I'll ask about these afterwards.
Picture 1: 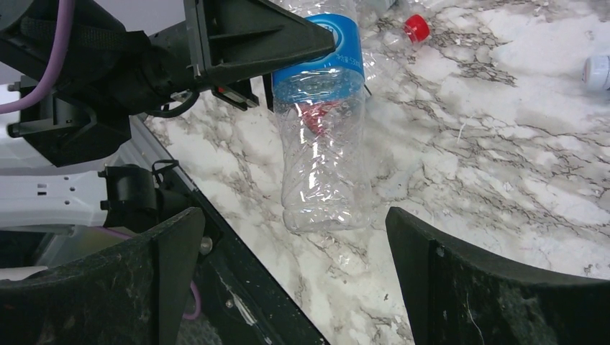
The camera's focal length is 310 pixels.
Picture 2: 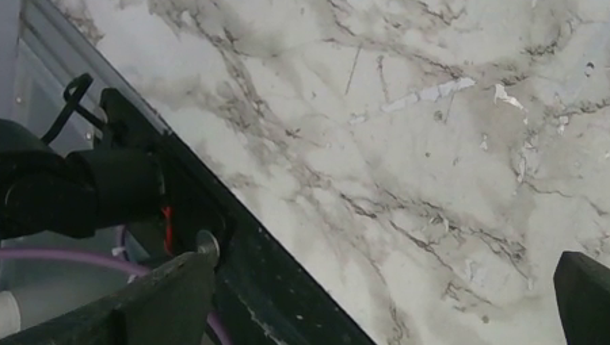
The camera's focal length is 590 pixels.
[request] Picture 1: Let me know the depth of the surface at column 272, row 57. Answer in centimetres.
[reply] 19.9
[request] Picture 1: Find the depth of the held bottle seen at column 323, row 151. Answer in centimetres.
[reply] 20.4
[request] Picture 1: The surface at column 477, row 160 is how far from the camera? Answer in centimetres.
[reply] 35.4
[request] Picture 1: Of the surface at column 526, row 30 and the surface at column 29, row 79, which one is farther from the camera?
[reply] surface at column 526, row 30
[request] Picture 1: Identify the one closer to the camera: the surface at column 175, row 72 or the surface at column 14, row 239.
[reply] surface at column 175, row 72
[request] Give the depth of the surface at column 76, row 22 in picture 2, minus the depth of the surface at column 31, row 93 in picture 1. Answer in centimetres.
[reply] 36.8
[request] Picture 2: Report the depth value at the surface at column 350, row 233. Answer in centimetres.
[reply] 36.3
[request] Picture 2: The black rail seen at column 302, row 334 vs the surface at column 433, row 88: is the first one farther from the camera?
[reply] Yes.
